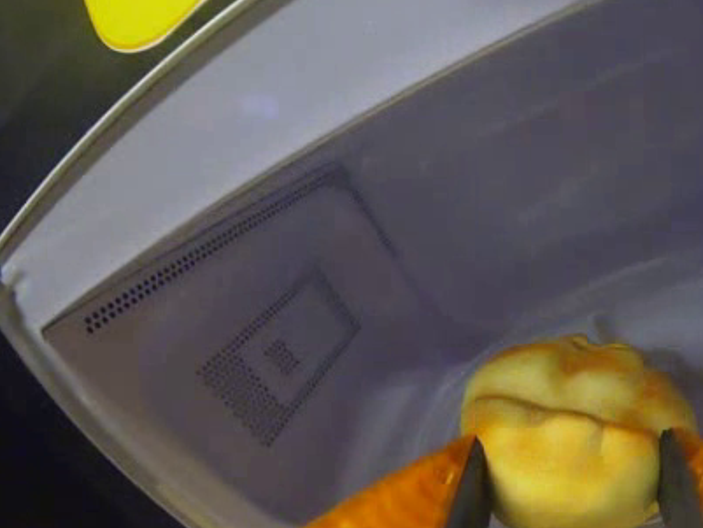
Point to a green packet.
no green packet in view
Where in the image can you see the food?
<574, 435>
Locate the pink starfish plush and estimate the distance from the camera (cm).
pink starfish plush not found
